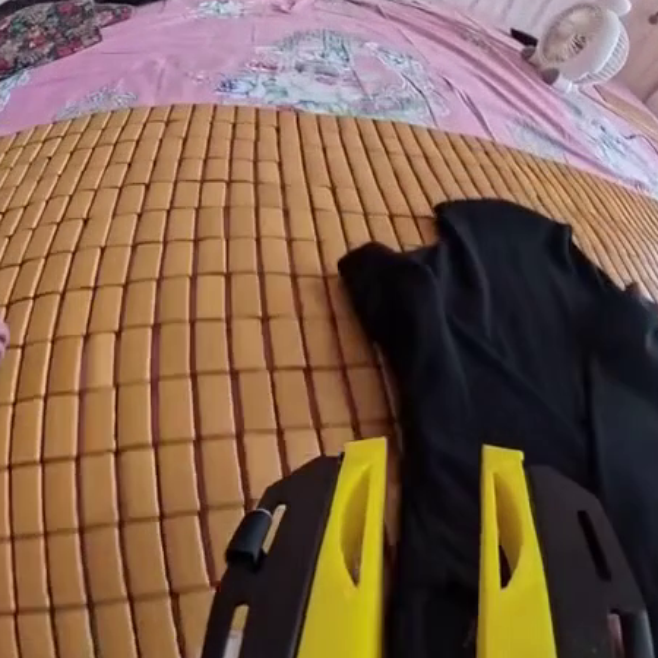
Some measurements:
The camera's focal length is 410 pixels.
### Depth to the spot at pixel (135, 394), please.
24.4 centimeters

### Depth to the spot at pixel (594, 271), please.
38.7 centimeters

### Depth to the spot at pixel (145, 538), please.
19.6 centimeters

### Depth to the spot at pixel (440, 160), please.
47.8 centimeters

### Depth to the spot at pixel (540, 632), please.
5.0 centimeters

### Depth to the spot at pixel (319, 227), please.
36.0 centimeters

